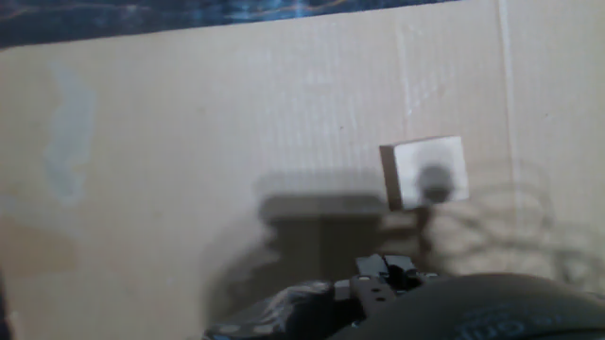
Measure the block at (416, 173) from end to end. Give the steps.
Real size ≈ 6.4 cm
Opposite edges: (384, 179), (465, 166)
Apparent size = √((465 - 384)² + (179 - 166)²) = 82 px
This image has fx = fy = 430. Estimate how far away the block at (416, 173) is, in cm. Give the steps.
Depth = focal length · real size / apparent size = 430 · 6.4 / 82 = 33.6 cm
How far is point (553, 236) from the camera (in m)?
0.375
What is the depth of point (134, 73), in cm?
34.5
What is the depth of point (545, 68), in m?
0.359
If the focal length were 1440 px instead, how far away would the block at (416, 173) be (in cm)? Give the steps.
Depth = focal length · real size / apparent size = 1440 · 6.4 / 82 = 112.4 cm
